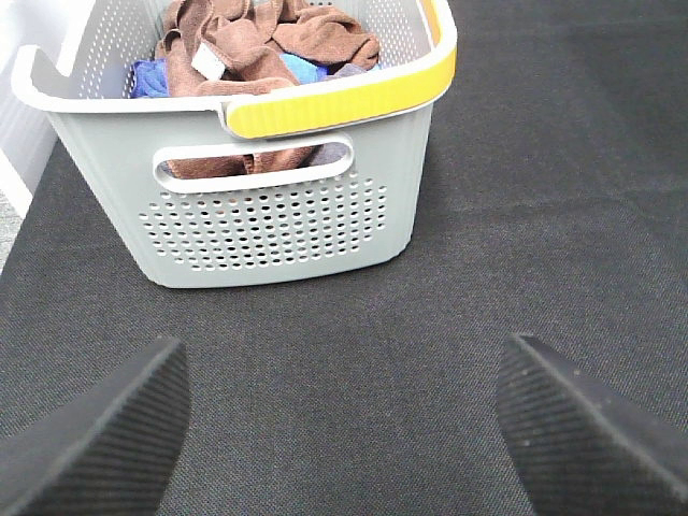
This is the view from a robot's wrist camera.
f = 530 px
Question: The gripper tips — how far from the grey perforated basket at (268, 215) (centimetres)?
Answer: 25.6 cm in a straight line.

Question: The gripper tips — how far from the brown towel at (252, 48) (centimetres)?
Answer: 40.5 cm in a straight line.

